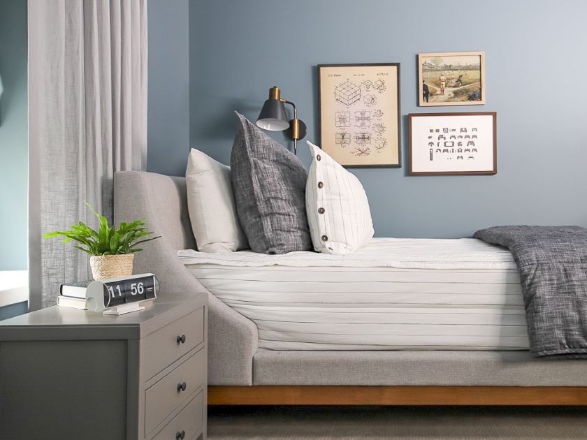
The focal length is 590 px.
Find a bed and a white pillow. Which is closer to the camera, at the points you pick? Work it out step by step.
Bed: pixel (393, 369), depth ≈ 215.2 cm
White pillow: pixel (335, 207), depth ≈ 240.8 cm
Depths: 215.2 < 240.8
Answer: bed
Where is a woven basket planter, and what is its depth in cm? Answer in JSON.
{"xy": [111, 266], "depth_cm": 185.3}
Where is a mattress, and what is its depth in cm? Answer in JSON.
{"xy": [381, 295], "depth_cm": 217.5}
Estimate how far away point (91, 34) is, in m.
2.275
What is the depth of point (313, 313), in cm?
217.4
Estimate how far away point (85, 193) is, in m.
2.223
